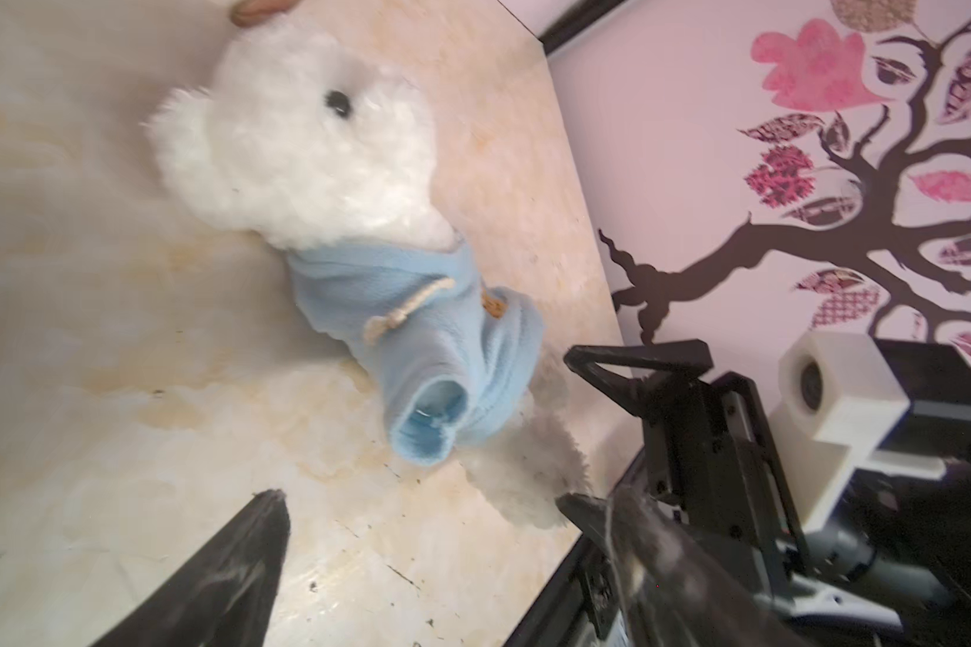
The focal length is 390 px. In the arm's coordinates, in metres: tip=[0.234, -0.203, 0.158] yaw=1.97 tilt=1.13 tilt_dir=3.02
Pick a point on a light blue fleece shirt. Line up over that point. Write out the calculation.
Light blue fleece shirt: pixel (452, 365)
Spot straight below the gripper: (212, 501)
Gap right in the picture ≈ 0.048 m
Gap up in the picture ≈ 0.050 m
Picture right, in the arm's axes = (cos(yaw), sin(yaw)) = (cos(1.97), sin(1.97)) = (-0.389, 0.921)
Picture up, in the arm's axes = (-sin(yaw), cos(yaw)) = (-0.921, -0.389)
Move = gap right · picture right + gap up · picture up = 0.048 · (-0.389, 0.921) + 0.050 · (-0.921, -0.389) = (-0.065, 0.025) m
New position = tip + move = (0.234, -0.203) + (-0.065, 0.025) = (0.169, -0.178) m
Length of the move = √((-0.065)² + 0.025²) = 0.070 m
Lined up to begin with (within 0.02 m)? 0.070 ≥ 0.02, so no
